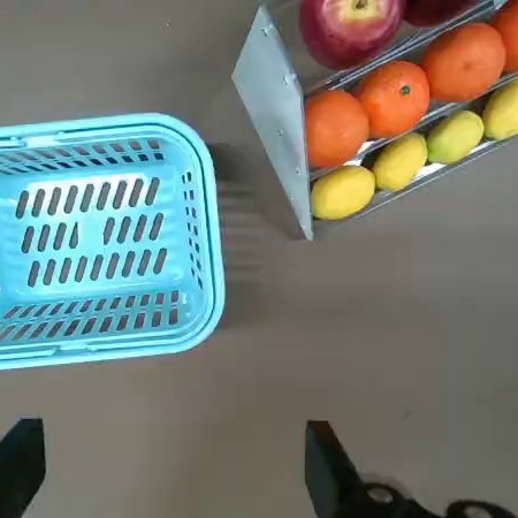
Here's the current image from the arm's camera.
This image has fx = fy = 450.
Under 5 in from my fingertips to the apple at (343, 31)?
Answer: No.
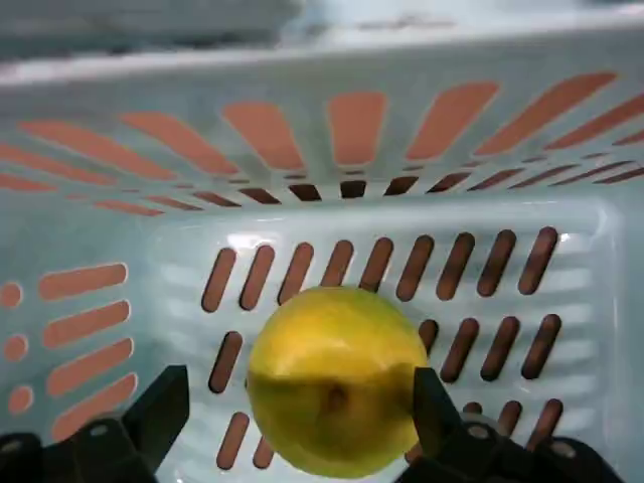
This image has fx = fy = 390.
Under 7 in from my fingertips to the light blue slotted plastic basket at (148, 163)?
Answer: Yes.
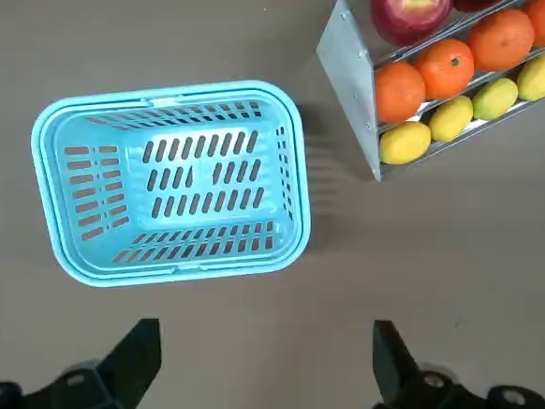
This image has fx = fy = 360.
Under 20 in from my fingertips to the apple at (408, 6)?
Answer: Yes.
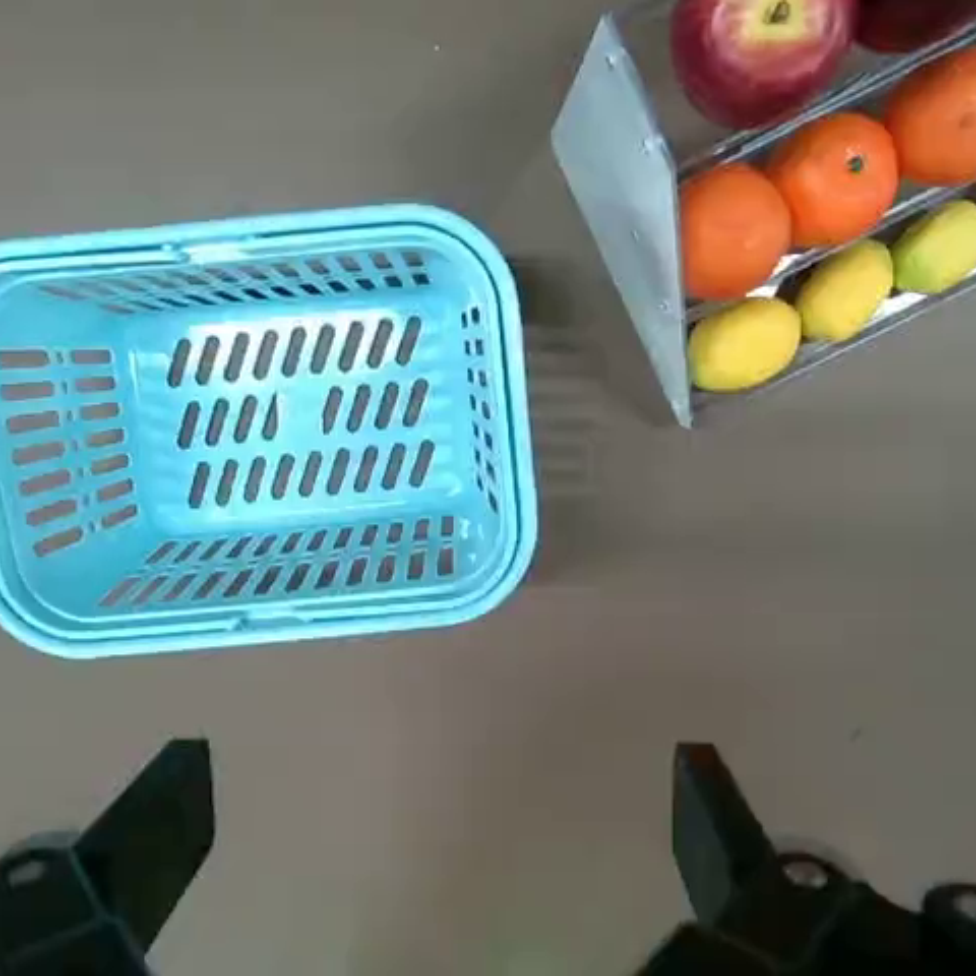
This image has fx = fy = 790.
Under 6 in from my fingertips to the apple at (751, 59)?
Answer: No.
